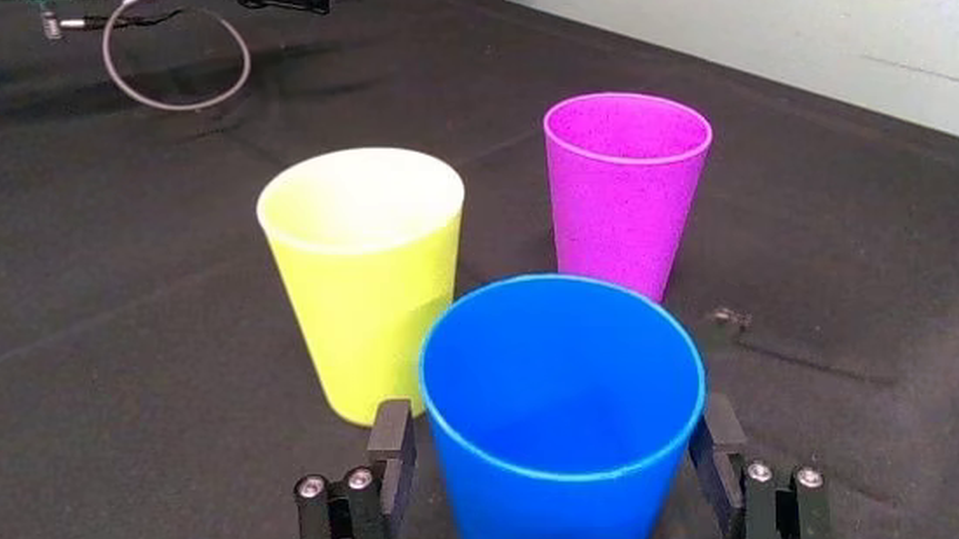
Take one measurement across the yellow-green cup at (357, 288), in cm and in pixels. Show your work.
Actual size ≈ 5.3 cm
Opposite edges: (295, 312), (455, 252)
Apparent size = √((455 - 295)² + (312 - 252)²) = 171 px
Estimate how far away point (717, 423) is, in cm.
16.5
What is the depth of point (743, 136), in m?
0.442
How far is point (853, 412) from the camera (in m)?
0.247
